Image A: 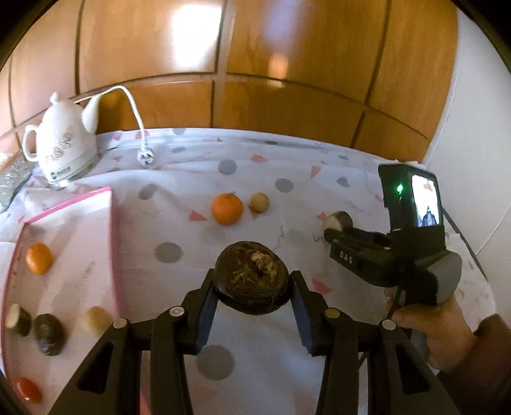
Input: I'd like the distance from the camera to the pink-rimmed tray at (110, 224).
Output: The depth of the pink-rimmed tray at (110, 224) is 17.7 cm.
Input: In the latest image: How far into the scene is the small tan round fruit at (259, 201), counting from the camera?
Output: From the lens, the small tan round fruit at (259, 201) is about 25.7 cm away.
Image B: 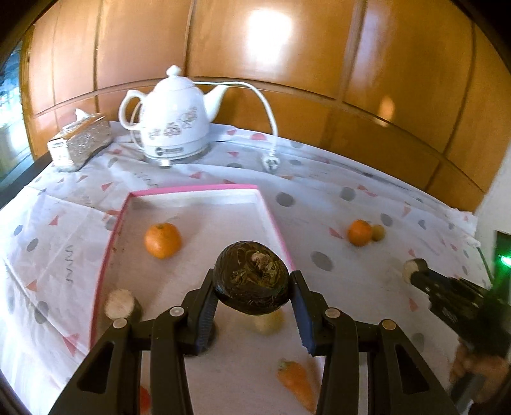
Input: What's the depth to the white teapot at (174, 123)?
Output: Measured from the camera, the white teapot at (174, 123) is 29.2 cm away.
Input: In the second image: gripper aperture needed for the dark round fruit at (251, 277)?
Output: In reality, the dark round fruit at (251, 277) is 4.2 cm wide.
